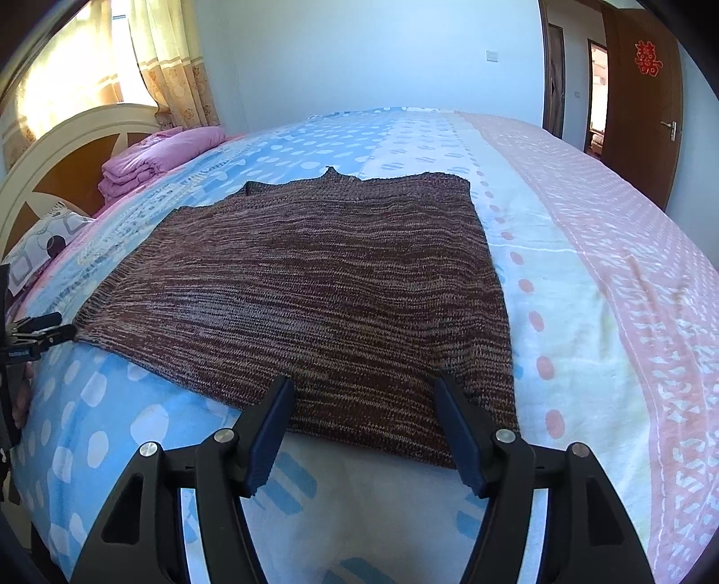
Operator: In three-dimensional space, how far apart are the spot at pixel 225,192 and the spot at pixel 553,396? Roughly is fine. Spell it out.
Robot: Nineteen inches.
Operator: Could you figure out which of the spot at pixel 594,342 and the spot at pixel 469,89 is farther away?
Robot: The spot at pixel 469,89.
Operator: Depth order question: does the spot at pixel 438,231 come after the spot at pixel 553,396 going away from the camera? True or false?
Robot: True.
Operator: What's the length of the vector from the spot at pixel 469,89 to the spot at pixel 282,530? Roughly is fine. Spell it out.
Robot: Ninety-one inches.
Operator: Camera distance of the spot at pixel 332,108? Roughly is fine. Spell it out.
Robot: Sixty-eight inches.
